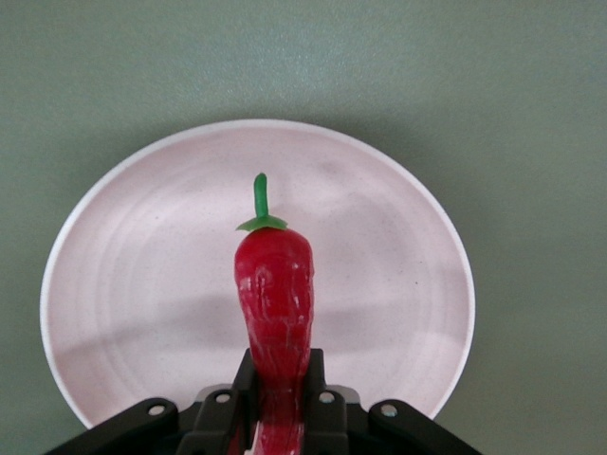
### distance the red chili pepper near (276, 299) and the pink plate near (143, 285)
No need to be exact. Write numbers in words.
Eight centimetres

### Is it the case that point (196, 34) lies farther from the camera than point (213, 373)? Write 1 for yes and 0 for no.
0

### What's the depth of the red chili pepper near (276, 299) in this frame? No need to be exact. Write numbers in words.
Thirteen centimetres

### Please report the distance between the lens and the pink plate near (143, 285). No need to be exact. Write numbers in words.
Seventeen centimetres

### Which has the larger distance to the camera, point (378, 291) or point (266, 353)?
Point (378, 291)

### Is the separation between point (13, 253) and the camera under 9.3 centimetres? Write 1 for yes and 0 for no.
0

